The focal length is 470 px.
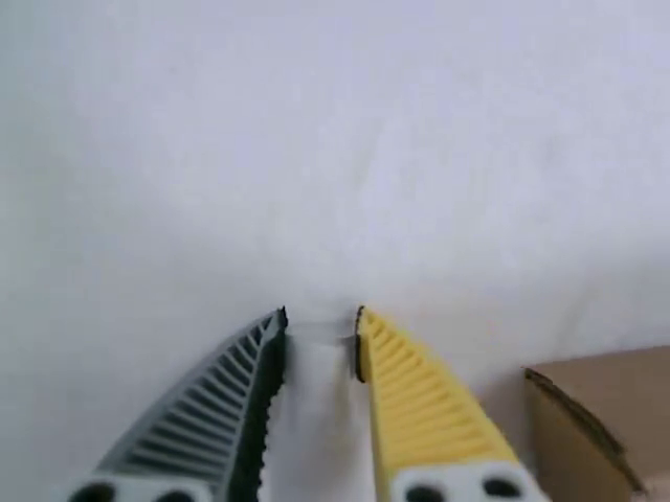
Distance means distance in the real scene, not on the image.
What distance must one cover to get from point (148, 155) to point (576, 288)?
12.5cm

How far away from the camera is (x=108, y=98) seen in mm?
130

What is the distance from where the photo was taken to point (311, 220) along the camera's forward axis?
0.133m

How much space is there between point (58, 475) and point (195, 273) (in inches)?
3.02

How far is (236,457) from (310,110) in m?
0.088

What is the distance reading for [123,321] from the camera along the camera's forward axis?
5.42 inches

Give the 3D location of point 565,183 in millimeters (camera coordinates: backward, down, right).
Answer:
(-130, -19, 62)

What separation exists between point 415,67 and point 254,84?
4.3cm

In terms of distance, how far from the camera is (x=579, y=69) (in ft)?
0.413

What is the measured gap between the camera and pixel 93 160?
133mm

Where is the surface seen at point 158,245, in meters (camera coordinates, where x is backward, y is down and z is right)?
(-0.135, -0.002, -0.051)

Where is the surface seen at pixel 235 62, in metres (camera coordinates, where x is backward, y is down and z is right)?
(-0.128, -0.052, -0.028)

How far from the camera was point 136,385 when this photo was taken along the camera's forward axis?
5.51 inches

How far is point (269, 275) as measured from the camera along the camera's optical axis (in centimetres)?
13.6

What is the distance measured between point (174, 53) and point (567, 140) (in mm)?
109

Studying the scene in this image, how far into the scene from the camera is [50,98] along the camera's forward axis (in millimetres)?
131

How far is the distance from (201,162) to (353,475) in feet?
0.312

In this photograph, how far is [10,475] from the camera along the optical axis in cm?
14.4
